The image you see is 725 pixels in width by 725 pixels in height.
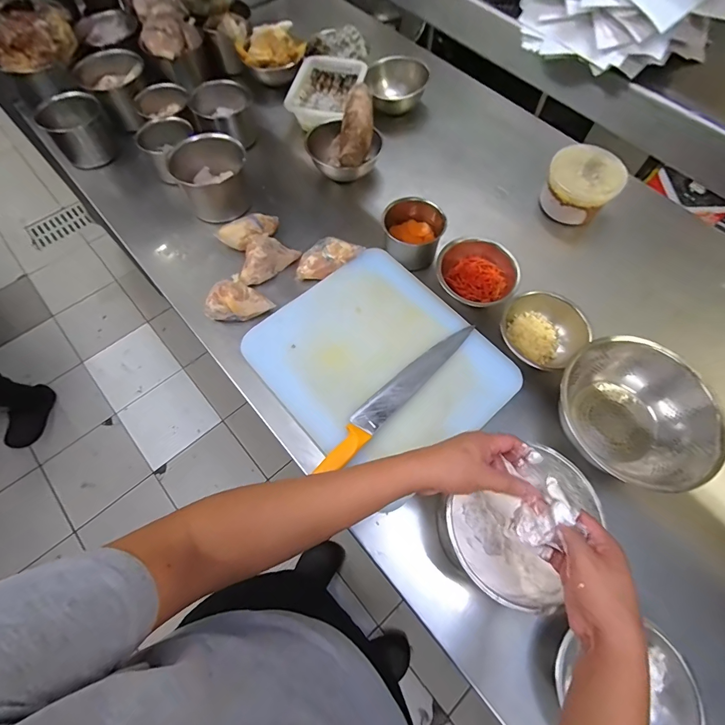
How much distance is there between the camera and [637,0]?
237mm

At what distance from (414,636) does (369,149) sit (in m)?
1.46

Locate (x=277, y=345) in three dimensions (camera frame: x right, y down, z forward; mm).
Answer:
(-150, -29, 675)

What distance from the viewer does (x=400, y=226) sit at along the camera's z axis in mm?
787

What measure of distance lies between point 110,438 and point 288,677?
161.8cm

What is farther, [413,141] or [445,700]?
[445,700]

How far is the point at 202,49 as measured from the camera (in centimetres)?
101.6

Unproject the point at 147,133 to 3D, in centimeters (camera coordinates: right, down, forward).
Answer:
(-49.0, -52.0, 87.4)

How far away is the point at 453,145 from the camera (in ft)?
3.21

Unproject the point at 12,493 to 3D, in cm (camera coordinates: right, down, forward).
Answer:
(-138.9, 52.2, 152.5)

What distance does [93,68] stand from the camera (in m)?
0.98

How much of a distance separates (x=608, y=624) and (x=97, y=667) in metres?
0.41

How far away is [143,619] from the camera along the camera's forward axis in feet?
0.91

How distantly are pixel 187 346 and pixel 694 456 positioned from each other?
68.34 inches

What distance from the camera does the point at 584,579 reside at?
1.218ft

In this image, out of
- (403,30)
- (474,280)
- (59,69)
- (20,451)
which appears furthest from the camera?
(403,30)

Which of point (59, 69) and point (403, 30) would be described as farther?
point (403, 30)

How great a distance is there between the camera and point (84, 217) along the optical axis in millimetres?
2180

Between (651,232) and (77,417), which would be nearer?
(651,232)

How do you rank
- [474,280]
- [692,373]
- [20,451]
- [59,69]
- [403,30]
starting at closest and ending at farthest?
[692,373] → [474,280] → [59,69] → [20,451] → [403,30]

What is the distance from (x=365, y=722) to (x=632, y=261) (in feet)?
2.90

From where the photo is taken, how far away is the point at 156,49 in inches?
37.36

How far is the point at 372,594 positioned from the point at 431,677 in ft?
0.99
